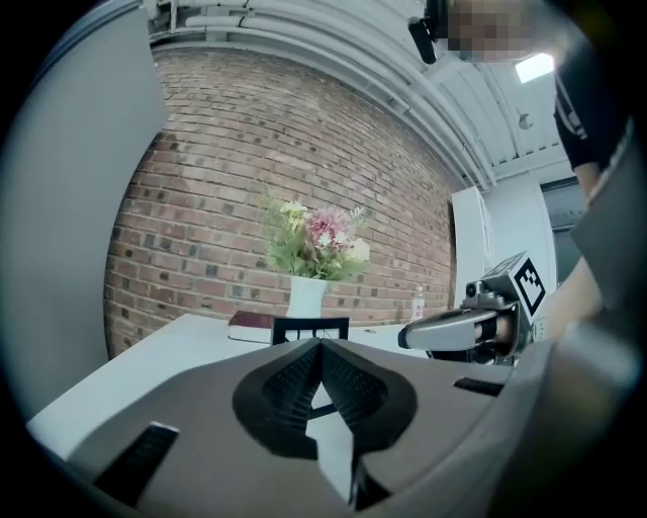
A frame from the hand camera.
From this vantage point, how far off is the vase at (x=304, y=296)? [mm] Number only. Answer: 211
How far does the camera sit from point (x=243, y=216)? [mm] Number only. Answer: 528
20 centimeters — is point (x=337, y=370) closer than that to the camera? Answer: yes
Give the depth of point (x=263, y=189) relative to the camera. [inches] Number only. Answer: 22.3
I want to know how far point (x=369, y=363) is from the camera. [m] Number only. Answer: 0.065
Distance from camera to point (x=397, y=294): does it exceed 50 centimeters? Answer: yes
